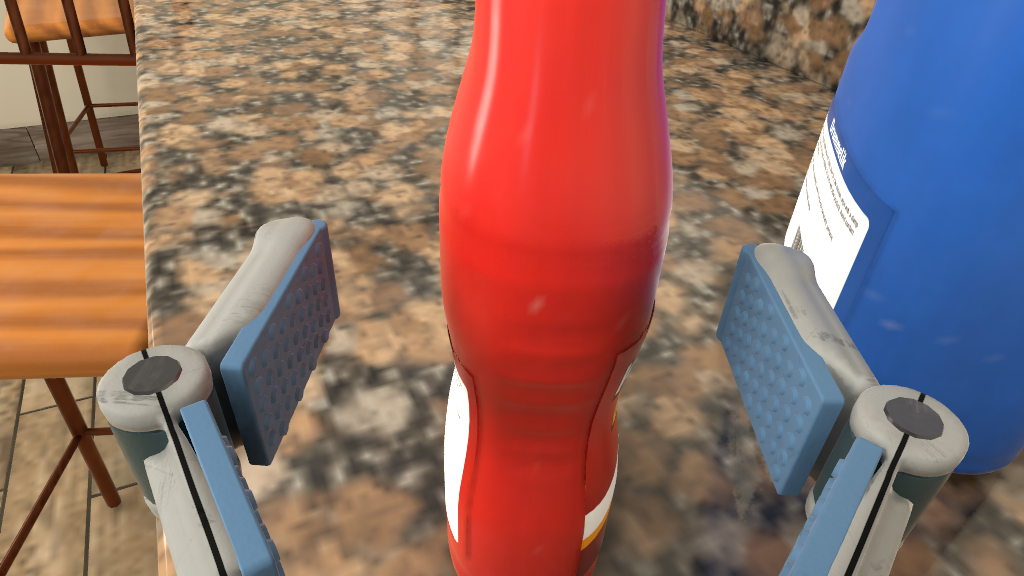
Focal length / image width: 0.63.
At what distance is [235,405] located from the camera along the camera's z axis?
103mm

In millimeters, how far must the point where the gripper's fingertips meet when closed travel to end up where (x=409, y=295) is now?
185

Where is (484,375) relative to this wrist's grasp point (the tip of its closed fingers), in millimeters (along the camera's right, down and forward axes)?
(-10, 18, 1)

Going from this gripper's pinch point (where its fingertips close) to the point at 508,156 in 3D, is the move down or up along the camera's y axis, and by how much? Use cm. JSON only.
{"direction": "up", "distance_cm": 2.3}

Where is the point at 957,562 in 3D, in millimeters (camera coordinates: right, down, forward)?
(145, 90, 212)

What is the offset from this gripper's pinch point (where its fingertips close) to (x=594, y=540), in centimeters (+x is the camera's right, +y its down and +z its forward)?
(1.8, 6.8, 3.9)

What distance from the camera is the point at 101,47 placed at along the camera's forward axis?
2.341 meters

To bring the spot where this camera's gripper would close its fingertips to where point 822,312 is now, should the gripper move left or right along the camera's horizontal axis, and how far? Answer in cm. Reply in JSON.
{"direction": "right", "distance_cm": 5.1}

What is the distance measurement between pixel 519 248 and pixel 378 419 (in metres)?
0.156

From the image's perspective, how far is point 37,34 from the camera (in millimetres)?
1323

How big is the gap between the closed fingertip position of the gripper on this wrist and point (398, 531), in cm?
11.7

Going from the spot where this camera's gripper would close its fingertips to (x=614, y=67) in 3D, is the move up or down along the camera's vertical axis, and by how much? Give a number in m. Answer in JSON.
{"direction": "up", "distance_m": 0.037}

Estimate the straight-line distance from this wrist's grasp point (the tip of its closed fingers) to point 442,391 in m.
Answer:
0.137

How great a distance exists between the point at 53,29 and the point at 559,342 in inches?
64.13

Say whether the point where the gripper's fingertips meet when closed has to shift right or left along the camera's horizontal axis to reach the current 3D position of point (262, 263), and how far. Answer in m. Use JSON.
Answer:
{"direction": "left", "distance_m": 0.049}

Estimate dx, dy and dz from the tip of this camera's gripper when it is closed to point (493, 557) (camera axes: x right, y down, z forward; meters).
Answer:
(-0.009, 0.071, 0.036)

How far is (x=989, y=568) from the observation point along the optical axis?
8.29 inches

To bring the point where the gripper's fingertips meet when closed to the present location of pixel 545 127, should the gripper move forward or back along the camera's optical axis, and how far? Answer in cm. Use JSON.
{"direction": "back", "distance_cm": 2.8}

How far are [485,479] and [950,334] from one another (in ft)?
0.506

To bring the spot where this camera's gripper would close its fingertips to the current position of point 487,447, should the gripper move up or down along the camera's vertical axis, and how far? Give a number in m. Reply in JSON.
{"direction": "down", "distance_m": 0.038}
